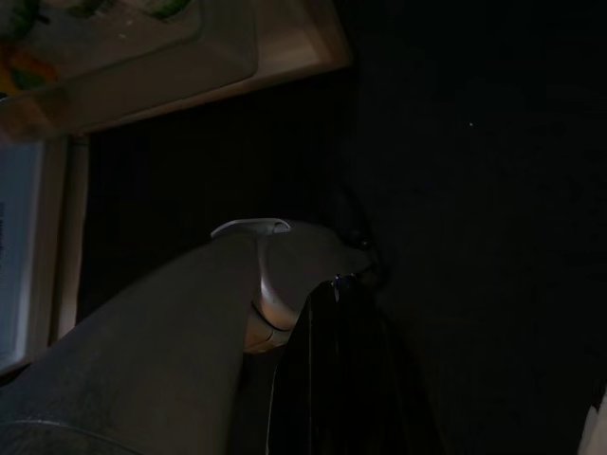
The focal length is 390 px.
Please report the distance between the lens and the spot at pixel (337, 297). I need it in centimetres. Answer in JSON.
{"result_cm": 9.3}

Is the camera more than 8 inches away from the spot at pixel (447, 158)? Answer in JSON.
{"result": true}

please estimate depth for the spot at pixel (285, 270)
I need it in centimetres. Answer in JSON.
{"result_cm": 26.2}

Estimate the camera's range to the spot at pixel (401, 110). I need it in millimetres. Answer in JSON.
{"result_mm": 540}

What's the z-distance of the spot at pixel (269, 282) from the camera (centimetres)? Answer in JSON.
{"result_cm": 24.2}

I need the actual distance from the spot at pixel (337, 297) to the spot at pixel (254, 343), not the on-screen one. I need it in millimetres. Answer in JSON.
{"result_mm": 173}

